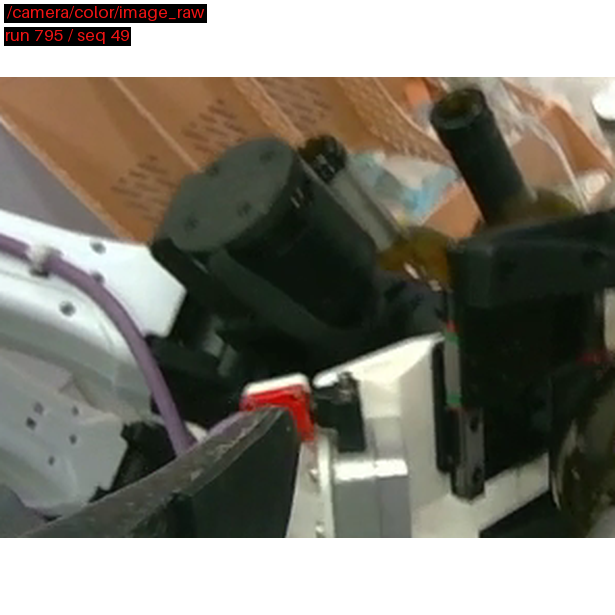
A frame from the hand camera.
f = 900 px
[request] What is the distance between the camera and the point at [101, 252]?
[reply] 43.8 centimetres
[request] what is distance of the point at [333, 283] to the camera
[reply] 35.2 centimetres
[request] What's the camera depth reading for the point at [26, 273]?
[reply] 43.5 centimetres
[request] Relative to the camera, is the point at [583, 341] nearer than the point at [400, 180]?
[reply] yes
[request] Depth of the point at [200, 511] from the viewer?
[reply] 11.1 centimetres
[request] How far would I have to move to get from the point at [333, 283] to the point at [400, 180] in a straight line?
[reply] 49.4 centimetres
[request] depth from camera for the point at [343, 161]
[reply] 46.1 centimetres
